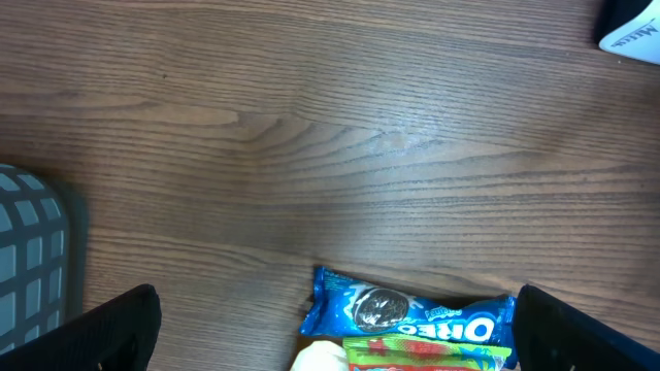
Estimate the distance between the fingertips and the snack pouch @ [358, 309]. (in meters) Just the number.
0.200
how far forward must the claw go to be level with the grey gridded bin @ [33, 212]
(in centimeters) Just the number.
13.2
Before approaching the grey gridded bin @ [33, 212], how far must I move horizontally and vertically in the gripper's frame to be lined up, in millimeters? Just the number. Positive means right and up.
(-211, -48)
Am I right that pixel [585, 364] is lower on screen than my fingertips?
yes
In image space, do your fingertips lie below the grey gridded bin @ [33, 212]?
yes
